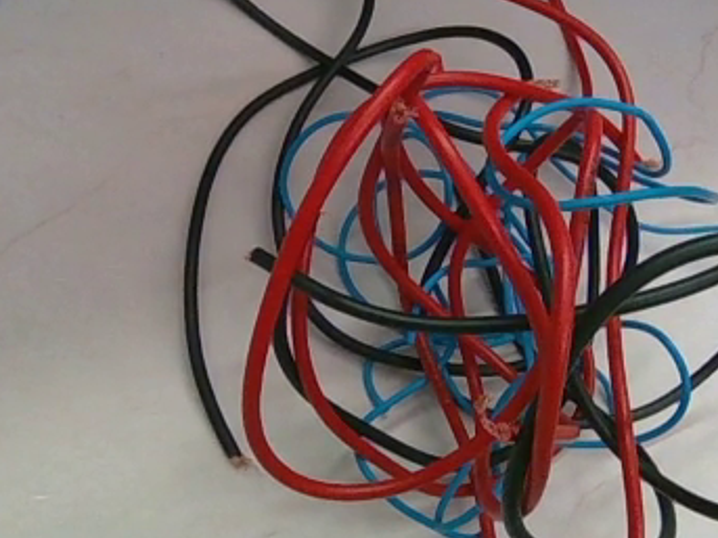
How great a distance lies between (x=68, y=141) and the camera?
20.1 centimetres

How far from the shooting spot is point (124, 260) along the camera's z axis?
0.196 m

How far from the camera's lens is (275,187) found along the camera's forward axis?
0.209 meters

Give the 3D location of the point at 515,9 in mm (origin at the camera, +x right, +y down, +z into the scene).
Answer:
(50, -83, 260)

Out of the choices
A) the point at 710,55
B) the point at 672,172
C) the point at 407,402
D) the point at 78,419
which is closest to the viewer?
the point at 78,419

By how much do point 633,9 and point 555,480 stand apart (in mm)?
163

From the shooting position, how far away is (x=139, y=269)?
7.72 inches

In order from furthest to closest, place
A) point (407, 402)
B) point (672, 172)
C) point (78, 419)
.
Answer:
point (672, 172), point (407, 402), point (78, 419)

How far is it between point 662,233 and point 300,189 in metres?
0.112

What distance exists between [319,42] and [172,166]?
0.058 meters

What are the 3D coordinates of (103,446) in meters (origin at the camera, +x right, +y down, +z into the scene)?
(-0.056, 0.039, 0.181)

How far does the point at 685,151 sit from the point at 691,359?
2.74 inches

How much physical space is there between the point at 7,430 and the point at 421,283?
0.323 feet

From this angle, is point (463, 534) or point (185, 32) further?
point (185, 32)

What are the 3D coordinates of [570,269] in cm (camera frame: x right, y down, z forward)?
(3.2, 0.0, 12.3)

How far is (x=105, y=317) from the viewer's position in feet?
0.623

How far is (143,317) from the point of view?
0.631 ft

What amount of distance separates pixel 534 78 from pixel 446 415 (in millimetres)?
114

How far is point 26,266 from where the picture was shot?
0.188 metres

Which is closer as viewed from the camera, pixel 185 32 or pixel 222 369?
pixel 222 369

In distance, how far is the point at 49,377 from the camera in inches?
7.16

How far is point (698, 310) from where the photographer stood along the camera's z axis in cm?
24.3
